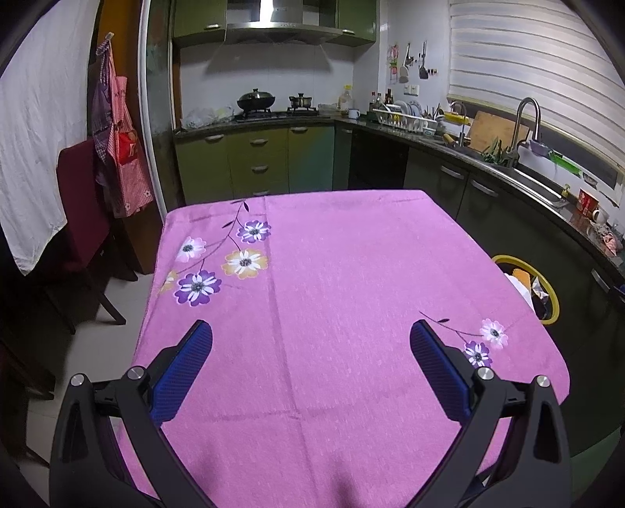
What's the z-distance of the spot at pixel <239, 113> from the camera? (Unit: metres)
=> 1.80 metres
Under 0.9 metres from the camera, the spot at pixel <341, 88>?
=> no
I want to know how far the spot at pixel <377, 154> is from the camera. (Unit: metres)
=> 1.37 metres
